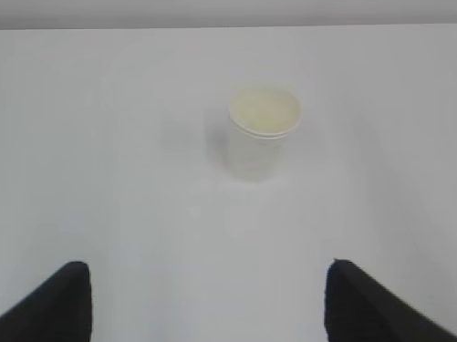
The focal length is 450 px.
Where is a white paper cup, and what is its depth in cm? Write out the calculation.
Pixel: (264, 113)
Edge pixels: (262, 178), (265, 86)
Apparent span = √((265 - 262)² + (178 - 86)²) = 92 px
Real span ≈ 9.4 cm
Distance = focal length × real span / apparent span = 450 × 9.4 / 92 = 46.0 cm
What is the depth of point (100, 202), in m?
0.45
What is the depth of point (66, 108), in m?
0.53
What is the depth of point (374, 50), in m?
0.63
